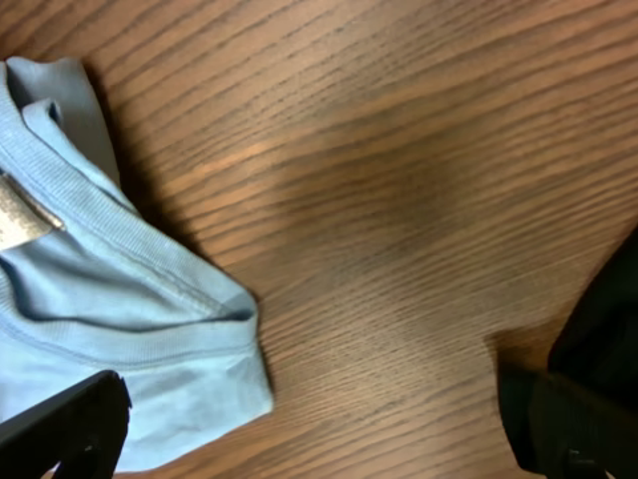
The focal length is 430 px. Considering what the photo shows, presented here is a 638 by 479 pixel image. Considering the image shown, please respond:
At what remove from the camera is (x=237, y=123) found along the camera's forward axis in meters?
0.20

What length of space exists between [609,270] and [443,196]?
0.09m

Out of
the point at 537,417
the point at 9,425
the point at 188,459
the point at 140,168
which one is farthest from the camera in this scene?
the point at 188,459

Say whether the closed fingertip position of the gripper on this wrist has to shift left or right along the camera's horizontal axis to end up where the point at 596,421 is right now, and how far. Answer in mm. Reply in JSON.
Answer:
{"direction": "right", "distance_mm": 45}

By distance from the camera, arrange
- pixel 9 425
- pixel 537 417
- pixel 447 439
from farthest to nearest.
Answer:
pixel 447 439, pixel 537 417, pixel 9 425

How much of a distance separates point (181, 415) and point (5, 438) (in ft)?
0.64

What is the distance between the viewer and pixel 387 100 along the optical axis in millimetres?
195

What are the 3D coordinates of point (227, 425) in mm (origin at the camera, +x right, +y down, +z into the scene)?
(-52, 107, 249)

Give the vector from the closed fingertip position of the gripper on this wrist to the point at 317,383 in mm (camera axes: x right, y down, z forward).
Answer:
(-3, 48, 152)

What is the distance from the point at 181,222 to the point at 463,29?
0.16 metres

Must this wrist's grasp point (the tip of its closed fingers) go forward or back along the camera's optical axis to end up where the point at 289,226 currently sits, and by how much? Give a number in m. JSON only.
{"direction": "forward", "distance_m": 0.123}

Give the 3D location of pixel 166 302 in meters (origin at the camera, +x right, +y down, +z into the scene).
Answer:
(-0.077, 0.032, 0.221)

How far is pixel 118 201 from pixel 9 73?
0.07m

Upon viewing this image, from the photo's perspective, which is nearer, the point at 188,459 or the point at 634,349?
the point at 634,349

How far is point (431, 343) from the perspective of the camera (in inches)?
9.18

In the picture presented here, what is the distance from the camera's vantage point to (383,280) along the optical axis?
0.733ft

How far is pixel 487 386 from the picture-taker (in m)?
0.24

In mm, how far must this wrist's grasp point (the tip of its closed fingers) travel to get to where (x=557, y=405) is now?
47

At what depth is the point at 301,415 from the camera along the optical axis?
25.6 cm

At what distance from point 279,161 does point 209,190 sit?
39mm

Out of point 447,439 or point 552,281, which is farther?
point 447,439

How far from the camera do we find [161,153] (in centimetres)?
21.2

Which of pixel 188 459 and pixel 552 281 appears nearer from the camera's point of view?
pixel 552 281

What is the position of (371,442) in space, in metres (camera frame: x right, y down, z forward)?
(0.032, 0.122, 0.258)

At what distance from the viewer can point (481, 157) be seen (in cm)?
20.0

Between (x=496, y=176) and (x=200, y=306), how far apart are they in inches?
6.31

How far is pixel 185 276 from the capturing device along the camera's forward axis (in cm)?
22.0
